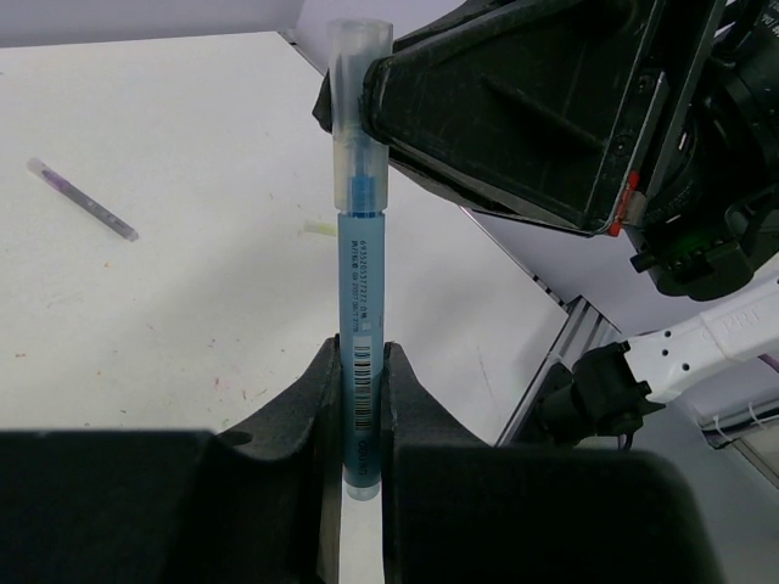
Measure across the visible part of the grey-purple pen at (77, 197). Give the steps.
Physical size ≈ 12.8 cm
Endpoints: (28, 161), (135, 239)
Size in the image = √((135 - 28)² + (239 - 161)²) = 132 px
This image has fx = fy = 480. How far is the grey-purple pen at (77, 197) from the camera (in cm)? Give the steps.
Depth = focal length × physical size / size in the image = 480 × 12.8 / 132 = 46.5 cm
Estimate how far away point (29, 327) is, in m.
0.380
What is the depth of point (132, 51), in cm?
61.7
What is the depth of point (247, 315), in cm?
48.2
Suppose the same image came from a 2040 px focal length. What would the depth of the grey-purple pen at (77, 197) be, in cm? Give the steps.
Depth = focal length × physical size / size in the image = 2040 × 12.8 / 132 = 197.8 cm
